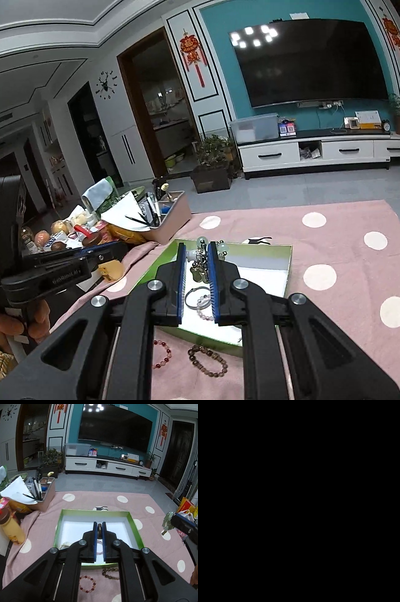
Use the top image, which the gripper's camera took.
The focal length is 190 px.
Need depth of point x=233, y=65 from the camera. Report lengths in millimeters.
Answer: Point x=233, y=65 sits about 1656mm away.
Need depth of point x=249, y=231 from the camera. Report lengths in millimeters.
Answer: Point x=249, y=231 sits about 514mm away.
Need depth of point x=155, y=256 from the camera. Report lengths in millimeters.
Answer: Point x=155, y=256 sits about 529mm away.
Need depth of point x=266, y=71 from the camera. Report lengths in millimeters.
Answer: Point x=266, y=71 sits about 1534mm away.
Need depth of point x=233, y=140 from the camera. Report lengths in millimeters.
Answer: Point x=233, y=140 sits about 2014mm away.
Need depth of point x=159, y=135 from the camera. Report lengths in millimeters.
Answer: Point x=159, y=135 sits about 3132mm away.
